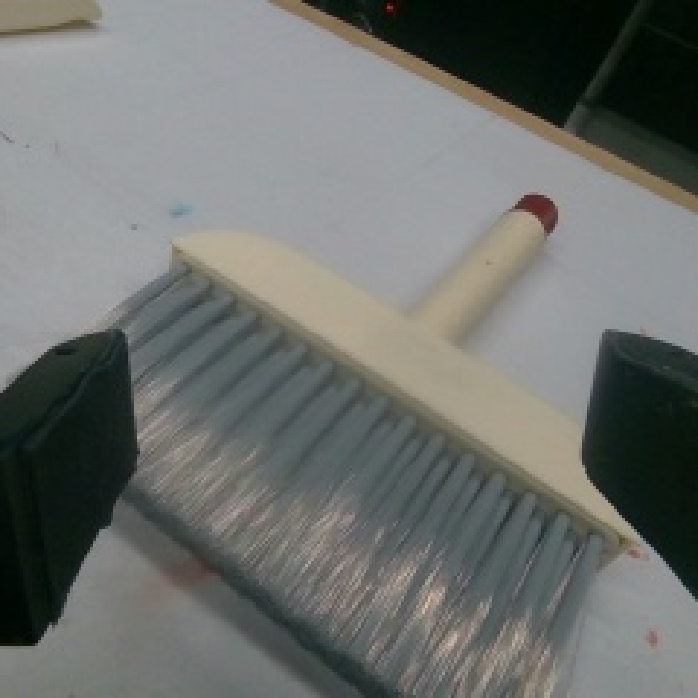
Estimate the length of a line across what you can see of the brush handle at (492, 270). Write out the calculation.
Physical size ~ 2.0 cm
Opposite edges: (472, 252), (508, 285)
Size in the image = sqrt((508 - 472)**2 + (285 - 252)**2) = 49 px
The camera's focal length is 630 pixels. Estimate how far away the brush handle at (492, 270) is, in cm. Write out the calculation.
Depth = focal length * physical size / size in the image = 630 * 2.0 / 49 = 25.7 cm
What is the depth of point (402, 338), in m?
0.197
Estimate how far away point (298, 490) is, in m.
0.167
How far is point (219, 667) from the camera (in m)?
0.137
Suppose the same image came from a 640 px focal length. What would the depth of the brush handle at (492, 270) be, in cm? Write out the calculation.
Depth = focal length * physical size / size in the image = 640 * 2.0 / 49 = 26.1 cm
